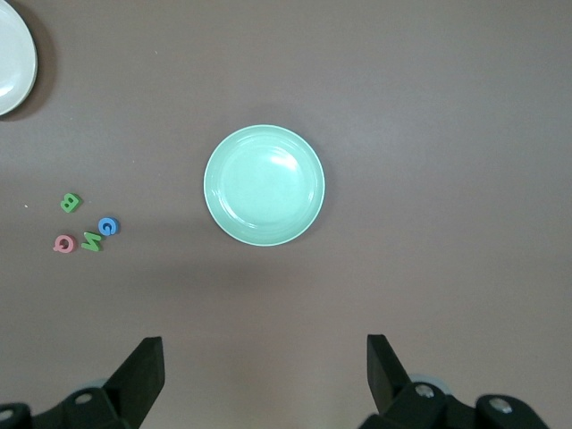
Query: What's the depth of the surface at (392, 99) in this frame in inches?
Result: 22 inches
Query: Estimate how far from the lens the surface at (450, 64) is. Report lengths in inches.
Result: 22 inches
Query: How far is the surface at (44, 338) from where the picture was taken in inches?
Result: 25 inches
